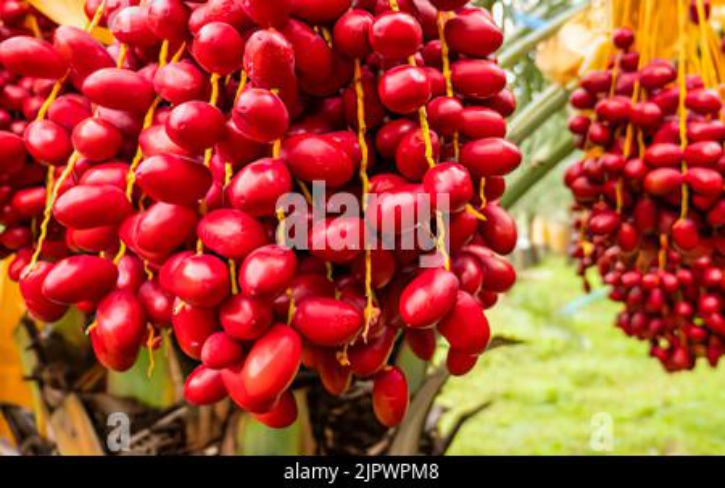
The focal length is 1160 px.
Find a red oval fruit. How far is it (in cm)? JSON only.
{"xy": [268, 369], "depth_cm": 49.5}
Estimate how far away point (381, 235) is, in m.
0.51
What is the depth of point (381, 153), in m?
0.55
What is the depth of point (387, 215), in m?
0.50
